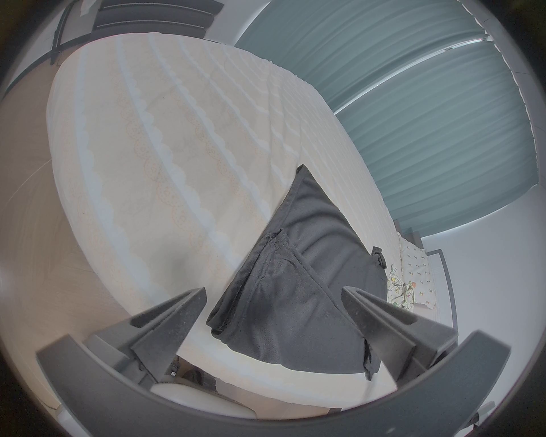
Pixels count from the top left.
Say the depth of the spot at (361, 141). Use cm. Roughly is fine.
126
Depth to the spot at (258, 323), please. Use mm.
130
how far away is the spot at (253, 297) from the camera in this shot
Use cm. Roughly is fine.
14
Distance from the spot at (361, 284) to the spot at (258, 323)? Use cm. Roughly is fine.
32
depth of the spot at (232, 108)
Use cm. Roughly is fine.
22
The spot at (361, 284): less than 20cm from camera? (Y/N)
N.
